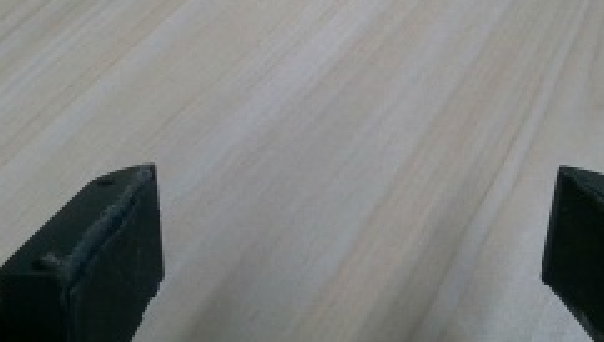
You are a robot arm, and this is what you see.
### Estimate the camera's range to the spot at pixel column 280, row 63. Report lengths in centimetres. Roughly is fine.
~16 centimetres

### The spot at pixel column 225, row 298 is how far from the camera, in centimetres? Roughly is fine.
~12 centimetres

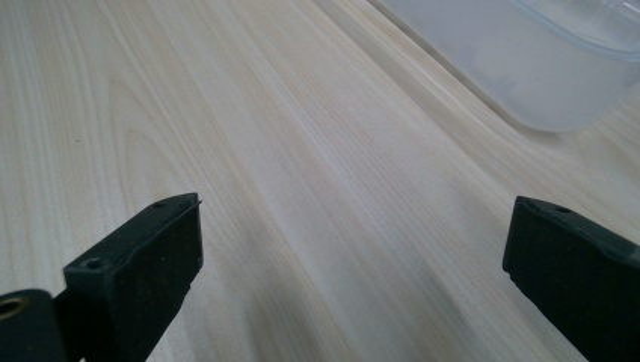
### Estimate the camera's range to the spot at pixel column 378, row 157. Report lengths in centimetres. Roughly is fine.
~15 centimetres

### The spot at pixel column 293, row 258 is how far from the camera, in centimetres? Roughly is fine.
~13 centimetres

